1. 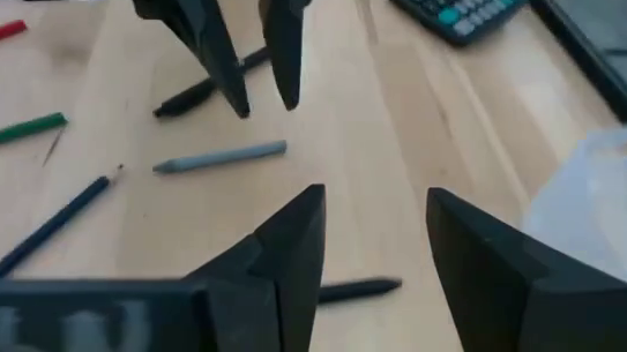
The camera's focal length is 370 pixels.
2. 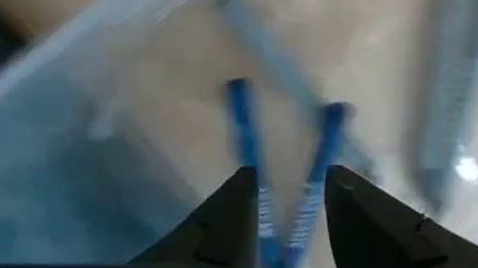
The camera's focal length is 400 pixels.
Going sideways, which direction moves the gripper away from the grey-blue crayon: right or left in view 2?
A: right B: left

B

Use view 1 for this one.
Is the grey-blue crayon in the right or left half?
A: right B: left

B

